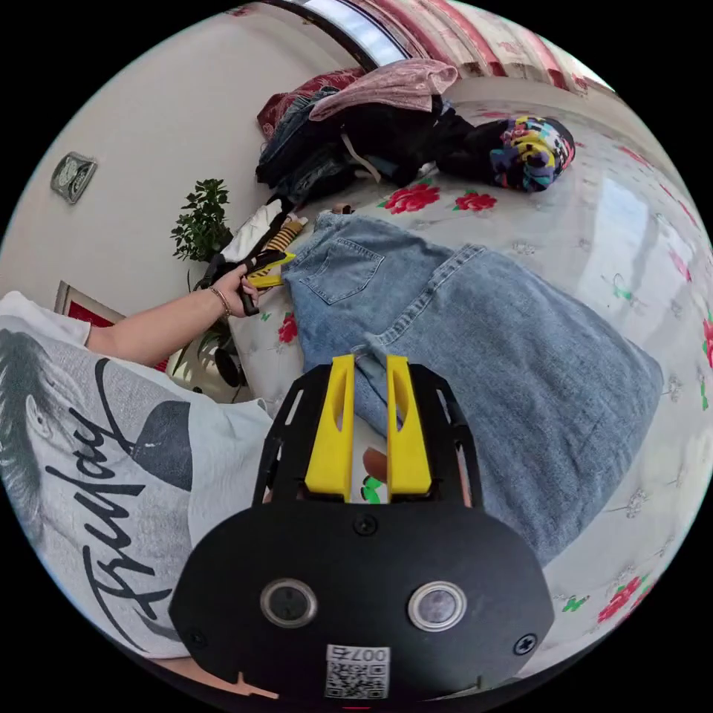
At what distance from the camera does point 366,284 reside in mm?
325

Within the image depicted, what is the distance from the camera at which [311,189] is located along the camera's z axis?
0.682 meters

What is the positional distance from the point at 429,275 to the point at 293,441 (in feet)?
0.967

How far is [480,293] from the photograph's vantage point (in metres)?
0.223

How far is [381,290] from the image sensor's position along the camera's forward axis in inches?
12.13

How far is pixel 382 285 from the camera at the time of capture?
1.023 feet

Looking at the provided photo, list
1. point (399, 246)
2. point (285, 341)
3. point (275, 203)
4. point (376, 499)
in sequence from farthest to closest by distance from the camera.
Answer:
point (275, 203) > point (285, 341) > point (399, 246) > point (376, 499)

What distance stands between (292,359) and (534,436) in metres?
0.400

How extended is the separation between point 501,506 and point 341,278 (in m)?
0.402

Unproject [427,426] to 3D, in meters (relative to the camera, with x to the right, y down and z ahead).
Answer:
(0.027, 0.024, 0.076)

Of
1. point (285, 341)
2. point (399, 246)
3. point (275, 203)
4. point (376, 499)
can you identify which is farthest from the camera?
point (275, 203)

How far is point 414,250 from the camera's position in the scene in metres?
0.308

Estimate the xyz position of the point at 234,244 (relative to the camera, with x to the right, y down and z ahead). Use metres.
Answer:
(-0.436, -0.418, 0.592)

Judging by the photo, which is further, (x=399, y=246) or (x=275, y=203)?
(x=275, y=203)

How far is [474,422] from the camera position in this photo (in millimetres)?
189

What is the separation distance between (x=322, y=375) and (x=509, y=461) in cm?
19.8

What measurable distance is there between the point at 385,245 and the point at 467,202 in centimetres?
23.6

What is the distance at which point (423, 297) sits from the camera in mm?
266

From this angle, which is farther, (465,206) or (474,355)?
(465,206)

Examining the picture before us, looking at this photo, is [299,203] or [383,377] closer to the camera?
[383,377]

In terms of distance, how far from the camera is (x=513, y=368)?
18.4 centimetres

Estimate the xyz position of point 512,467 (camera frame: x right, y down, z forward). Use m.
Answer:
(0.152, 0.102, 0.157)

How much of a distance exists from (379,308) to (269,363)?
27.8 centimetres
